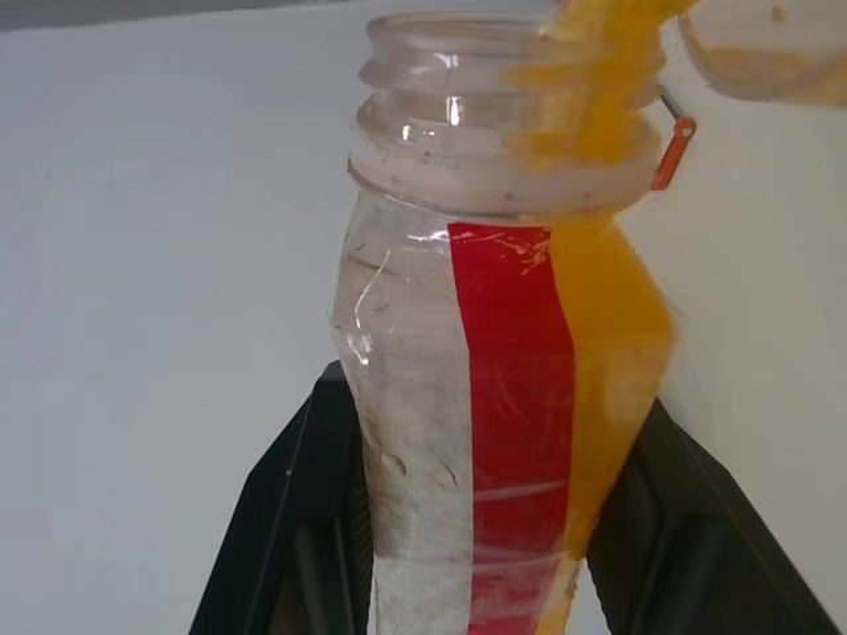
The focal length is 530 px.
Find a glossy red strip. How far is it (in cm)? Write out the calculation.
Position in the image: (512, 318)
Endpoints: (472, 430), (572, 425)
Span in pixels = sqrt((572 - 472)^2 + (430 - 425)^2) = 100 px
Actual span ≈ 1.2 cm
Depth = focal length * actual span / span in pixels = 530 * 1.2 / 100 = 6.4 cm
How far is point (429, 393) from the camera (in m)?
0.062
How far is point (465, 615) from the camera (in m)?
0.080
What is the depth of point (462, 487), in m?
0.066
